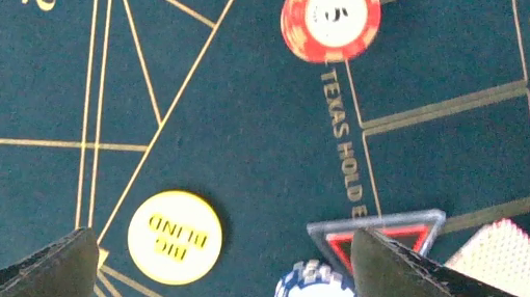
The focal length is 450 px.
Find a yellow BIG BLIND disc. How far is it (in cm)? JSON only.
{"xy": [176, 238], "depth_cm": 24.2}
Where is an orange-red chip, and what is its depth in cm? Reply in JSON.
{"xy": [332, 4], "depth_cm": 19.8}
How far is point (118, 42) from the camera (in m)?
0.231
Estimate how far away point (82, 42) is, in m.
0.231
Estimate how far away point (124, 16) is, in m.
0.229
